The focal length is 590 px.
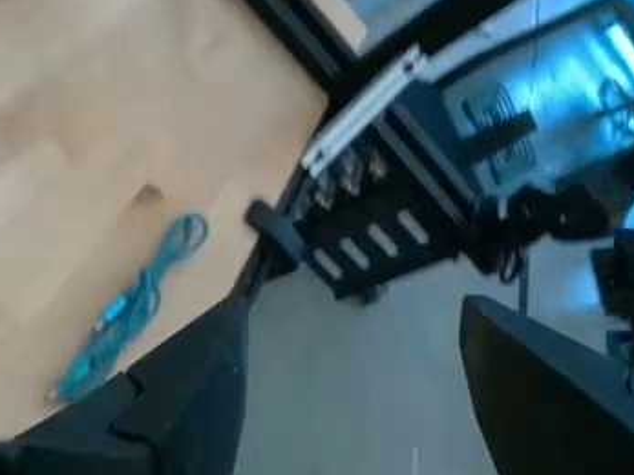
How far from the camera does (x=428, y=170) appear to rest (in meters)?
0.677

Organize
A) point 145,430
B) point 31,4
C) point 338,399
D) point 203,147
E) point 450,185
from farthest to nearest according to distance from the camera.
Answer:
point 338,399 > point 450,185 > point 203,147 > point 31,4 > point 145,430

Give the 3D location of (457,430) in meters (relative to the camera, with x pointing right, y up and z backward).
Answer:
(0.486, -0.667, -2.096)

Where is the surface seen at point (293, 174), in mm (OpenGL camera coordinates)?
(-22, 56, -521)

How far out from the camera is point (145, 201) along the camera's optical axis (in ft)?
1.279

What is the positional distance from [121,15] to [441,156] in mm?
404

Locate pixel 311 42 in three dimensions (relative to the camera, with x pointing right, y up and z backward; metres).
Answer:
(-0.006, 0.198, -0.594)

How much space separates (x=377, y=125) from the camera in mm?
629

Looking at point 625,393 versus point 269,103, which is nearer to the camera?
point 625,393

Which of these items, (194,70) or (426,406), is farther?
(426,406)

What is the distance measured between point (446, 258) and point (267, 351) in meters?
0.964

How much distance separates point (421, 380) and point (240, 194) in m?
1.722

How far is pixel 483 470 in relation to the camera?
6.978ft

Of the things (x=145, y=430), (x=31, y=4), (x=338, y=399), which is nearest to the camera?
(x=145, y=430)

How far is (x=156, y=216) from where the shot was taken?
392 mm

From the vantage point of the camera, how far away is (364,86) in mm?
584

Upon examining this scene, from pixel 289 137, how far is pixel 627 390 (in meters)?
0.481

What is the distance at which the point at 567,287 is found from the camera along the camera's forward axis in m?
3.484

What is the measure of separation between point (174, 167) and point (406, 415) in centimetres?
166.0

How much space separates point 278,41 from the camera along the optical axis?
0.584m

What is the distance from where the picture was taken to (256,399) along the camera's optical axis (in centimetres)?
148.6

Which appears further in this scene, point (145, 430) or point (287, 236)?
point (287, 236)

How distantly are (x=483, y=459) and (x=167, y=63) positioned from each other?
6.754 feet
